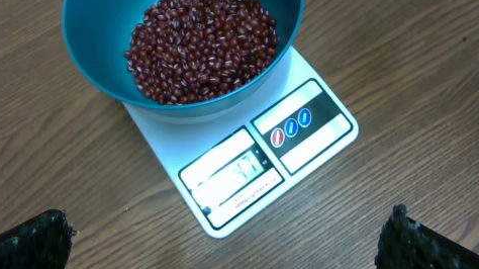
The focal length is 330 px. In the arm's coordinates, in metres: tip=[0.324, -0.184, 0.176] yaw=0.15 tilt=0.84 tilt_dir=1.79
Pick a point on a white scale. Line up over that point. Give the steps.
White scale: pixel (238, 156)
Spot straight below the gripper: (245, 239)
Error right in the picture ~ -0.004 m
Error up in the picture ~ 0.062 m
Picture right, in the arm's axes = (cos(yaw), sin(yaw)) = (cos(0.15), sin(0.15)) = (0.989, 0.149)
Picture up, in the arm's axes = (-sin(yaw), cos(yaw)) = (-0.149, 0.989)
Move = error right * picture right + error up * picture up = -0.004 * (0.989, 0.149) + 0.062 * (-0.149, 0.989) = (-0.013, 0.061) m
Goal = tip + move = (0.324, -0.184) + (-0.013, 0.061) = (0.311, -0.123) m
Length of the move = sqrt((-0.013)**2 + 0.061**2) = 0.062 m
Lined up already (within 0.02 m)? 0.062 >= 0.02, so no
